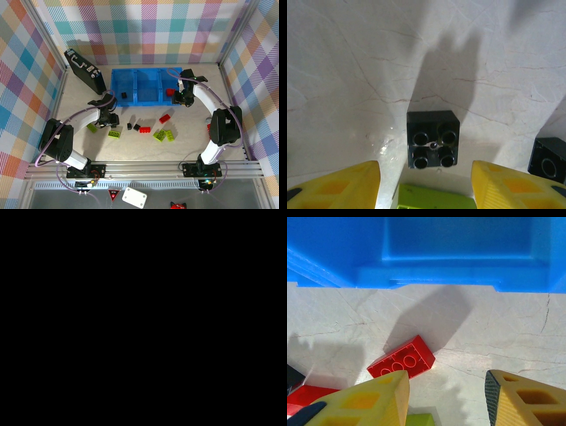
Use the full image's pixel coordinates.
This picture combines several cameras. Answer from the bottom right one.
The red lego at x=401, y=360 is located 0.11 meters from the end effector's fingertips.
